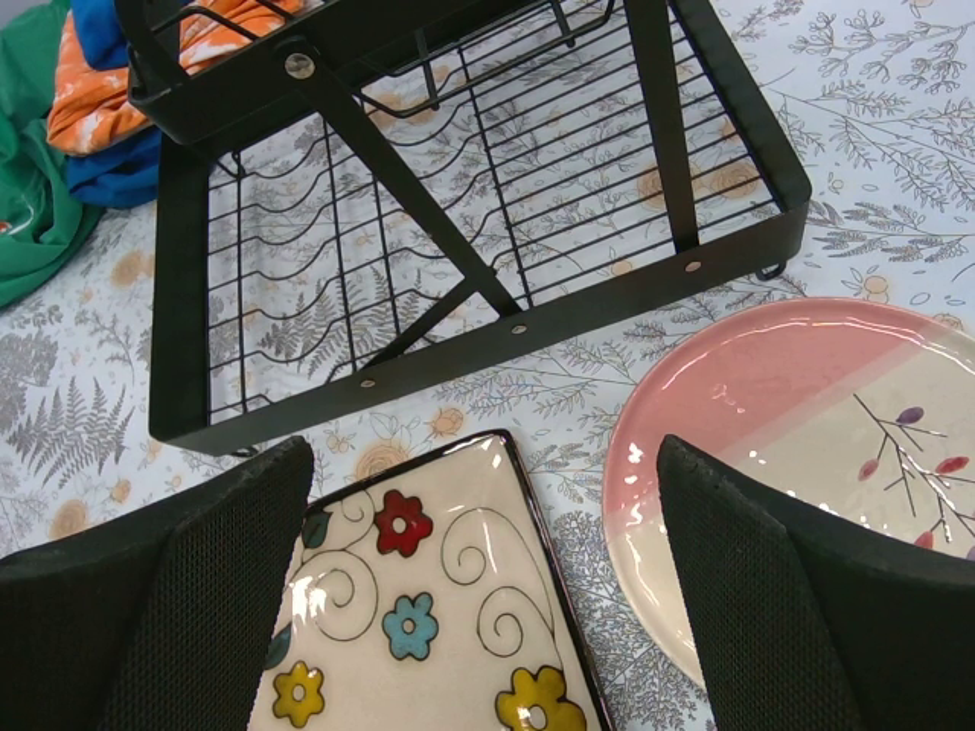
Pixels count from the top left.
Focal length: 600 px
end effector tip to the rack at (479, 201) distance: 31.8 cm
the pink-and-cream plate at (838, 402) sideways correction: Right: 17.7 cm
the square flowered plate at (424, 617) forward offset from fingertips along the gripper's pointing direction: 2.9 cm
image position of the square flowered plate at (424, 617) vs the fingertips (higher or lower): Lower
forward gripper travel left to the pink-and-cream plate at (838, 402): 10.0 cm
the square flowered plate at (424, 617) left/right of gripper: Left
